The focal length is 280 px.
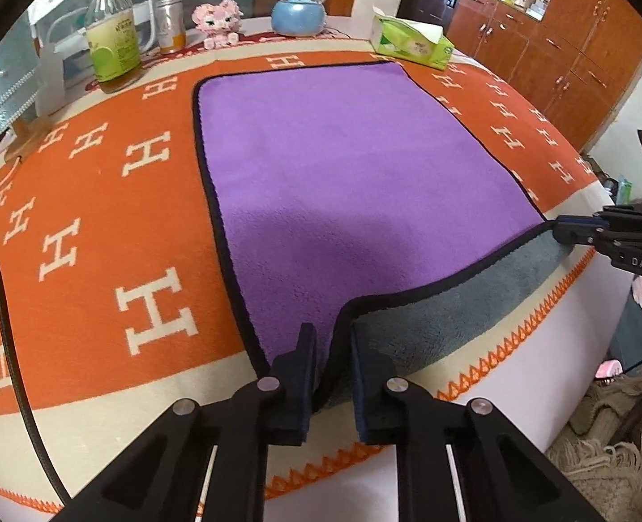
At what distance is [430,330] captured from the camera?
134 millimetres

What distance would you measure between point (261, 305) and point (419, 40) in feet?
1.537

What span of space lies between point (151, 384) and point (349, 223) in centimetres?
15.5

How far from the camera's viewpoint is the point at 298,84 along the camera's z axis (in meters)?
0.258

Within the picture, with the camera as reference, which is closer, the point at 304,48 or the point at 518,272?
the point at 518,272

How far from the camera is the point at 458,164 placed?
228 millimetres

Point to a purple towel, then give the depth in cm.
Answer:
[351,174], 19.8 cm

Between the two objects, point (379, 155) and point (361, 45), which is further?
point (361, 45)

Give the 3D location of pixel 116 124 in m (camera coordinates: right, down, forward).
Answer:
(-0.229, -0.152, 0.216)

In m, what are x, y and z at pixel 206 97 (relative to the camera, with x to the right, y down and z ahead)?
(-0.118, -0.167, 0.229)

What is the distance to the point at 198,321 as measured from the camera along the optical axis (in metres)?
0.139

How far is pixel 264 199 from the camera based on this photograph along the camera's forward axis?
0.176 m

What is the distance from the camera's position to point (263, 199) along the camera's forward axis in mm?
176

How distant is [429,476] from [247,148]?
0.221 meters

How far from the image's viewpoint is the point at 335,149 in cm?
20.9

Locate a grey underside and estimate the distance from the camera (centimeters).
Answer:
(441, 312), 14.2 centimeters

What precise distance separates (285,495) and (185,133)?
0.280m

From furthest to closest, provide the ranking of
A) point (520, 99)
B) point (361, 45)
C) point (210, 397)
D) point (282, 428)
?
point (520, 99) > point (361, 45) > point (210, 397) > point (282, 428)

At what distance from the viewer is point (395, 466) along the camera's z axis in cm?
11.3
